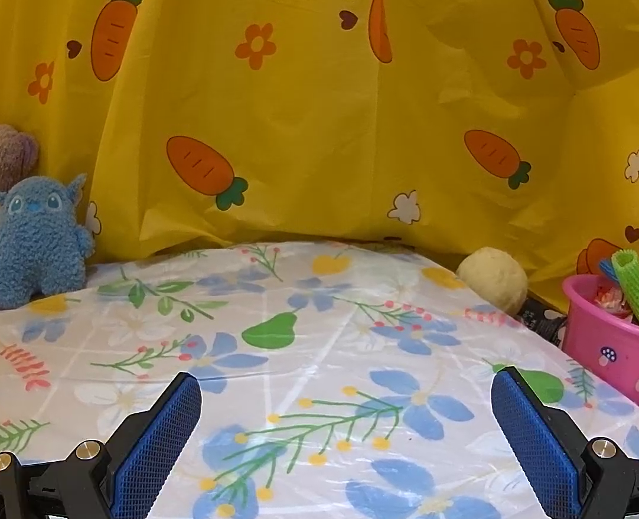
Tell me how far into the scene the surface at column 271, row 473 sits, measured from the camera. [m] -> 0.218 m
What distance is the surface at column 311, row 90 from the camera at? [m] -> 0.513 m
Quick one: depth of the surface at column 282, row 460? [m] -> 0.230 m
